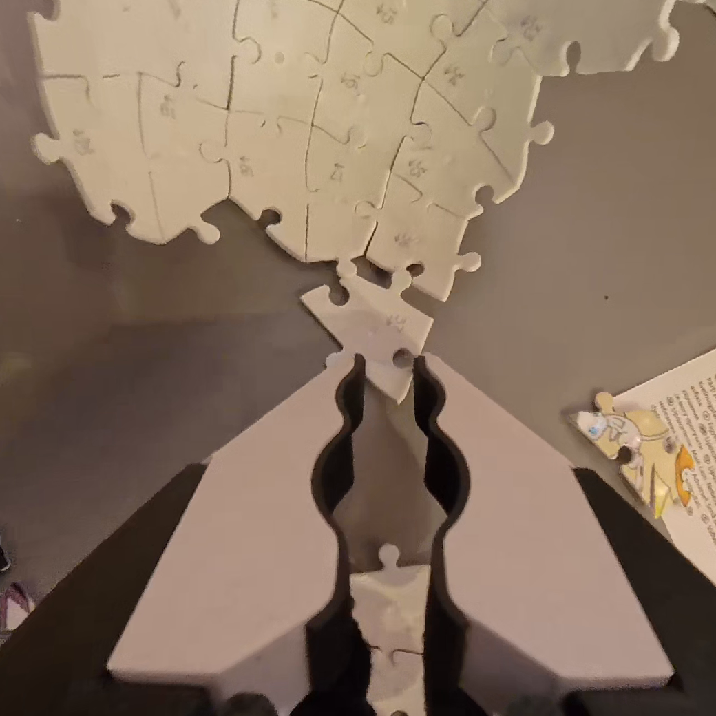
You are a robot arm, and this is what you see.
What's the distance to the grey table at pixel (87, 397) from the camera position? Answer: It's about 14.8 centimetres away.
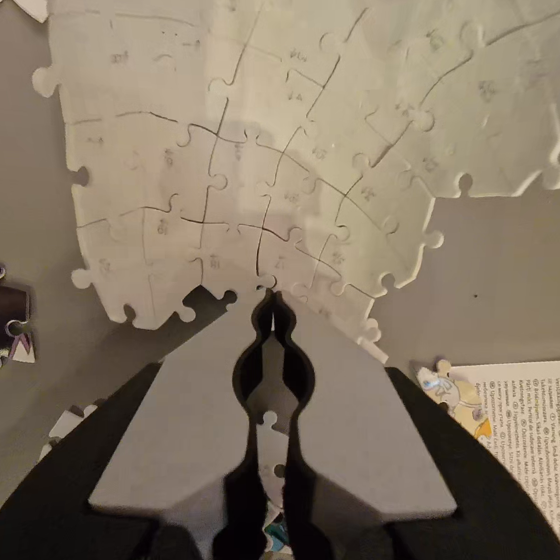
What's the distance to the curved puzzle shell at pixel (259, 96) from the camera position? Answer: It's about 12.8 centimetres away.
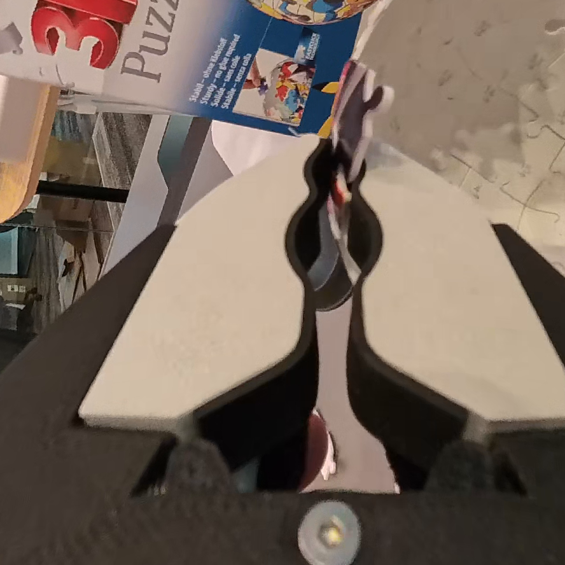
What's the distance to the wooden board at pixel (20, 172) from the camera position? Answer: It's about 32.2 centimetres away.
